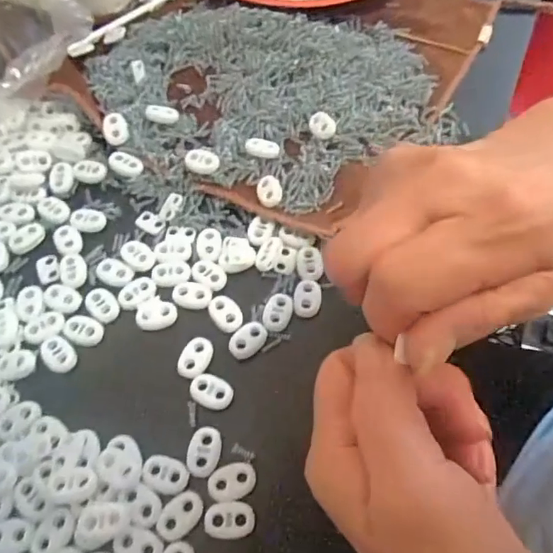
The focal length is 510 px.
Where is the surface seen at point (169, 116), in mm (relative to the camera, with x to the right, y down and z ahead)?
(-74, -111, 350)

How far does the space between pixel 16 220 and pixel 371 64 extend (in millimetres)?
272

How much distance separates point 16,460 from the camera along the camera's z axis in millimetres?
242

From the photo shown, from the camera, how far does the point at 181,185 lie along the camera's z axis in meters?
0.33

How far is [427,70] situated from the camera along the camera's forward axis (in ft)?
1.24

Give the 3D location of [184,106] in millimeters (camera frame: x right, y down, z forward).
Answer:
(-68, -125, 373)

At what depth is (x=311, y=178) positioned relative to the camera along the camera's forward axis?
0.33 meters

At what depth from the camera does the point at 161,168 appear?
33.6 cm

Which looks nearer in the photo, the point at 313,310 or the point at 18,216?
the point at 313,310

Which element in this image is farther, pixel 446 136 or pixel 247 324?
pixel 446 136

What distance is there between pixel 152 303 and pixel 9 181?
14.4cm

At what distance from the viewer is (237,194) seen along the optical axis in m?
0.32

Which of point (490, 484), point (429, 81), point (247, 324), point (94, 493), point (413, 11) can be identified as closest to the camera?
point (490, 484)

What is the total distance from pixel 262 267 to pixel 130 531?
0.487 feet

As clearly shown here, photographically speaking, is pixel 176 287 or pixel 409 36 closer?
pixel 176 287

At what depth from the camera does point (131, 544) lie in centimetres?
22.5

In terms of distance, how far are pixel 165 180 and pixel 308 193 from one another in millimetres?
94

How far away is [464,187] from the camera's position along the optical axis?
16.4cm

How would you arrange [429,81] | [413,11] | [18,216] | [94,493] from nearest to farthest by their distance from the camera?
[94,493] → [18,216] → [429,81] → [413,11]

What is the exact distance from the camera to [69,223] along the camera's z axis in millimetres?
320

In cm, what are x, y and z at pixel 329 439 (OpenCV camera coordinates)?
(1.8, 5.7, 17.7)

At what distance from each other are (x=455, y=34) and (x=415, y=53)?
40mm

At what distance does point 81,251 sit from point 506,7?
1.254 feet
